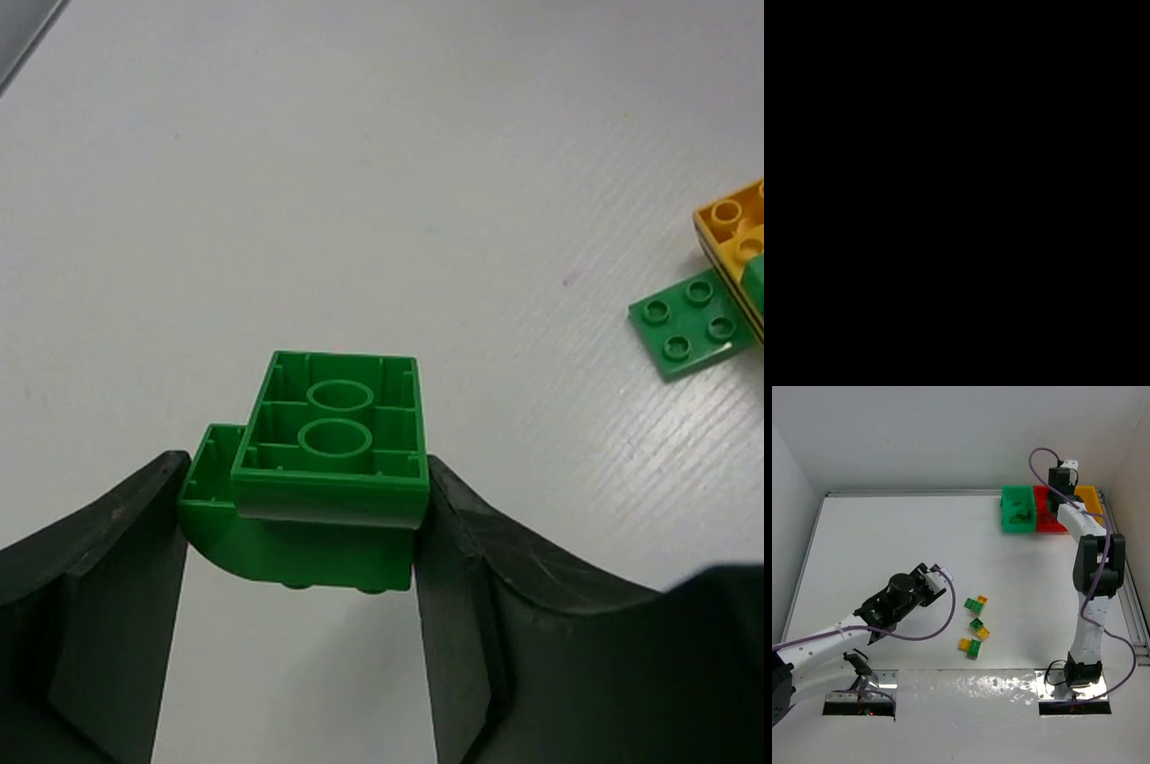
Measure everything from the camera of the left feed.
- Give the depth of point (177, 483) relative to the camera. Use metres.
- 0.133 m
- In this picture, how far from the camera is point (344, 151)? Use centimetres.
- 34.3 cm
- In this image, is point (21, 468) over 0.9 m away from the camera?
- no
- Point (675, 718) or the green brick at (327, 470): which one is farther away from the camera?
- the green brick at (327, 470)
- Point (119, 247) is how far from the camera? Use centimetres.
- 38.6 cm
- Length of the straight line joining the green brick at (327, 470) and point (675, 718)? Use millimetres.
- 73 mm
